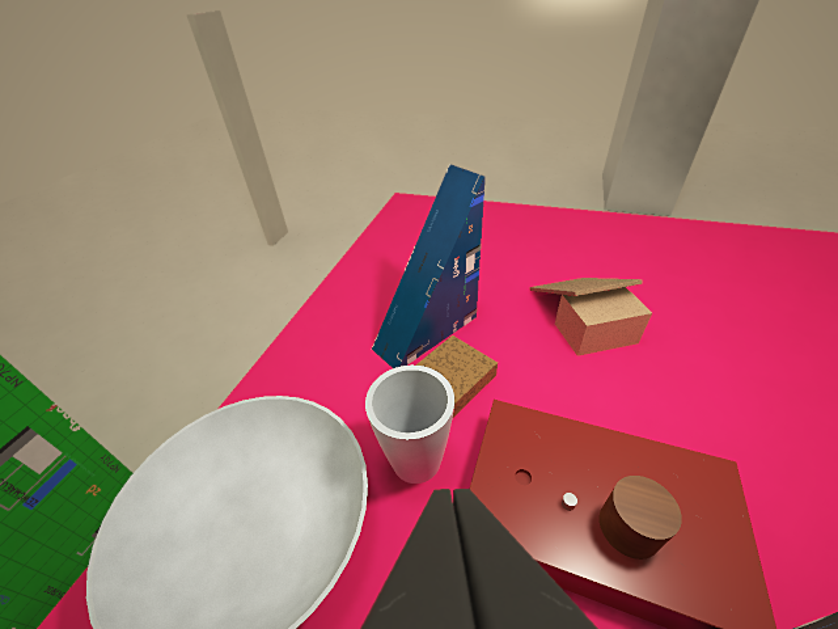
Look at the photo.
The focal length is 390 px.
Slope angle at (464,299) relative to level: 90°
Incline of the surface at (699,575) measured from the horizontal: 0°
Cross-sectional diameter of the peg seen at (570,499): 1 centimeter
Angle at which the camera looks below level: 41°
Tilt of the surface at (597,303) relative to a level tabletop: 0°
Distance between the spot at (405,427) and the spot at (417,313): 12 centimeters
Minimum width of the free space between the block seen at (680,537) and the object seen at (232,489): 7 centimeters
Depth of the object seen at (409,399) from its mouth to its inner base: 9 centimeters
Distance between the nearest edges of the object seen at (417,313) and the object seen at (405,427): 8 centimeters
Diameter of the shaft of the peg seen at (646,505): 4 centimeters
